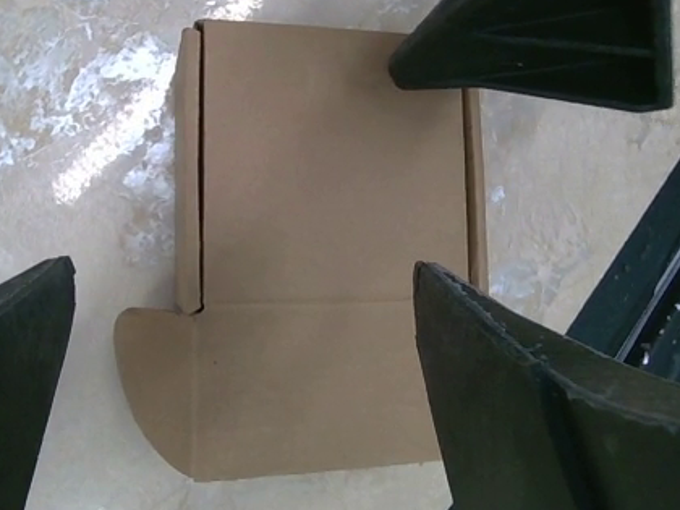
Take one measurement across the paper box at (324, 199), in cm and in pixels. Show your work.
Real size ~ 16.3 cm
Opposite edges: (260, 476), (364, 32)
Size in pixels = sqrt((364 - 260)**2 + (476 - 32)**2) = 456 px
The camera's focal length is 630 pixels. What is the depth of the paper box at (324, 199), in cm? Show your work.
Depth = focal length * real size / size in pixels = 630 * 16.3 / 456 = 22.5 cm
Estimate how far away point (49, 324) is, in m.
0.130
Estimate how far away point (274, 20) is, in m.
0.294
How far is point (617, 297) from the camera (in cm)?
32.0
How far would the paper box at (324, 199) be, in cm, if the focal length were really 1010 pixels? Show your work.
Depth = focal length * real size / size in pixels = 1010 * 16.3 / 456 = 36.1 cm
